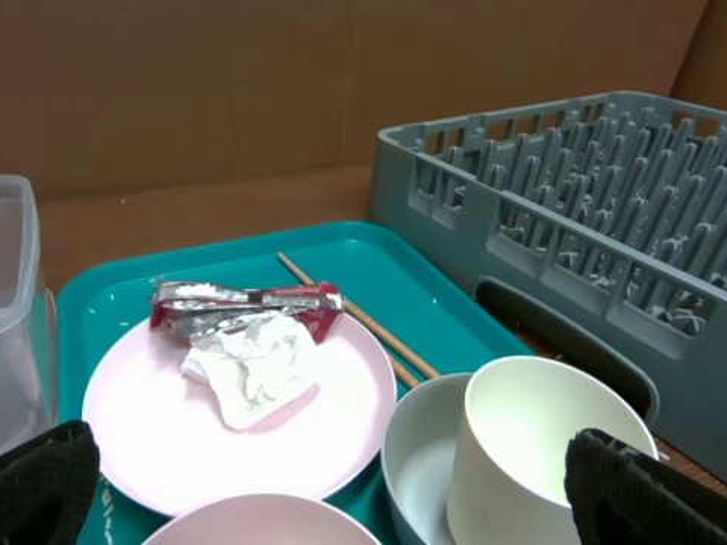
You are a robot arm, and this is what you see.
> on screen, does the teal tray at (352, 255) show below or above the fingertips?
above
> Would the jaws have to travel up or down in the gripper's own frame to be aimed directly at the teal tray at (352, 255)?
down
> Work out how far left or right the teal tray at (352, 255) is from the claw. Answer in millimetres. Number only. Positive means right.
16
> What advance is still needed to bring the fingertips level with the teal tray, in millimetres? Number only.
360
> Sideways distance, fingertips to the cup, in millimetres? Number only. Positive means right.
95
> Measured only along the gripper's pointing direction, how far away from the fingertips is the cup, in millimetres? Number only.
109
